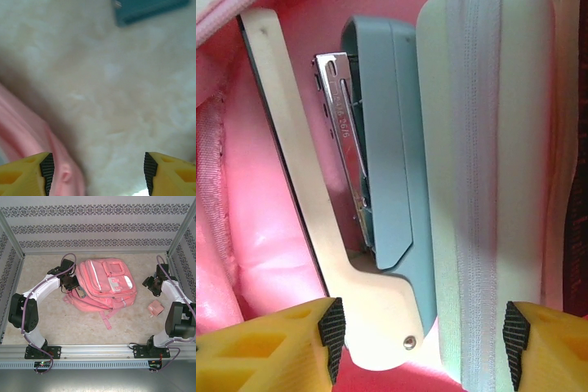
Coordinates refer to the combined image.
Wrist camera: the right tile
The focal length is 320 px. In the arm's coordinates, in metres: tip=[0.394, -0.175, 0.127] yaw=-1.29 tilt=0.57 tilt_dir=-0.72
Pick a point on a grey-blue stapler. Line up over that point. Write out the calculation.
Grey-blue stapler: pixel (387, 148)
Where the gripper would land: (369, 261)
Gap right in the image ~ 0.009 m
Gap up in the image ~ 0.048 m
Image right, in the arm's axes = (cos(yaw), sin(yaw)) = (cos(-1.29), sin(-1.29)) = (0.277, -0.961)
Image up, in the arm's axes = (-sin(yaw), cos(yaw)) = (0.961, 0.277)
Move = gap right * image right + gap up * image up = 0.009 * (0.277, -0.961) + 0.048 * (0.961, 0.277) = (0.049, 0.005) m
Goal = tip + move = (0.394, -0.175) + (0.049, 0.005) = (0.443, -0.170) m
Length of the move = sqrt(0.049**2 + 0.005**2) = 0.049 m
Already lined up (within 0.02 m)? 0.049 >= 0.02, so no
